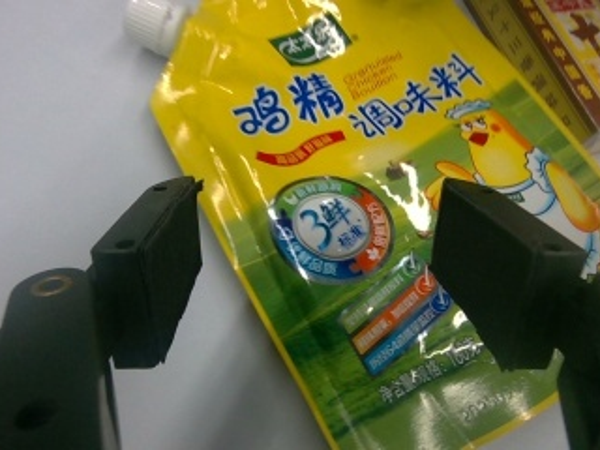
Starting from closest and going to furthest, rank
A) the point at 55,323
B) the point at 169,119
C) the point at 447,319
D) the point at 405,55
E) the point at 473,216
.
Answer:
1. the point at 55,323
2. the point at 473,216
3. the point at 447,319
4. the point at 169,119
5. the point at 405,55

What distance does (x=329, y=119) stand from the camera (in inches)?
6.41

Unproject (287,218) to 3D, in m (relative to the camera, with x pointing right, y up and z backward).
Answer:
(-0.004, 0.002, -0.136)

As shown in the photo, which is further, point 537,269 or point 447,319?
point 447,319

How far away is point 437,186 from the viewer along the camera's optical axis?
0.486ft

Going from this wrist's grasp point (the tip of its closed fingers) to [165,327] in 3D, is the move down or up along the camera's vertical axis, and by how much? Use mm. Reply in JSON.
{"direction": "down", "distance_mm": 25}

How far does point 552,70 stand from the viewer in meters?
0.184

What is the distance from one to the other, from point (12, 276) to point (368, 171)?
0.125 metres

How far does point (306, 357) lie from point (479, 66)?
14.8 centimetres

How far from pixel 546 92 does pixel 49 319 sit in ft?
0.697

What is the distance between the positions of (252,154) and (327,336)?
69 mm

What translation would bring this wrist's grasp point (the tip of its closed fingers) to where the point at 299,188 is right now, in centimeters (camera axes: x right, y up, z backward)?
(-0.3, 0.8, -3.5)

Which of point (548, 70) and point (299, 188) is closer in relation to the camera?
point (299, 188)

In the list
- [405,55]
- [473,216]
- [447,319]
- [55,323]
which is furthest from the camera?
[405,55]

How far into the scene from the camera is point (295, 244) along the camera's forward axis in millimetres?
132

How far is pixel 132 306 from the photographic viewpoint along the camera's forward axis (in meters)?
0.075

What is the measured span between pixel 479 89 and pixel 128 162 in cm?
14.7

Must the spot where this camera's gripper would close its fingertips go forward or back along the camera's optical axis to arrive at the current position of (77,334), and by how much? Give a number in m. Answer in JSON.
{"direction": "back", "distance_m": 0.047}

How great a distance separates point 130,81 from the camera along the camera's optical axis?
0.166m

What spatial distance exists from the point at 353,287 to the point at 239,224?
4.2 cm

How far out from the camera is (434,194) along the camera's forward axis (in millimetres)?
146

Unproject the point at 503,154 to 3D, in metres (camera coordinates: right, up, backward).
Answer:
(0.078, 0.027, -0.157)

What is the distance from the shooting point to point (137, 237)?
7.6 centimetres

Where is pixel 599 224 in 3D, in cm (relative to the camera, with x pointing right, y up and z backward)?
(11.2, 0.0, -15.3)

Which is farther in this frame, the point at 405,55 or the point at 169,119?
the point at 405,55

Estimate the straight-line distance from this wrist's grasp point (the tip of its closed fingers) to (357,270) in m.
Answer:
0.033

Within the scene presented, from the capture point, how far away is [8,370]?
0.054m
